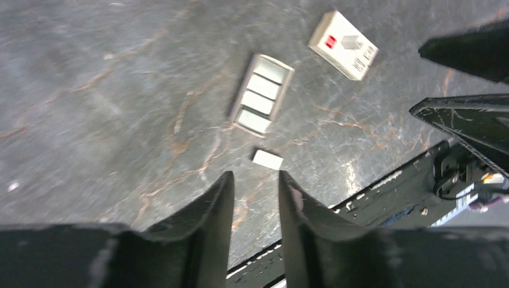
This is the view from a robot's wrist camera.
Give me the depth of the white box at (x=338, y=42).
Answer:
20.5cm.
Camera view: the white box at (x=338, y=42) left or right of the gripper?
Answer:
Right.
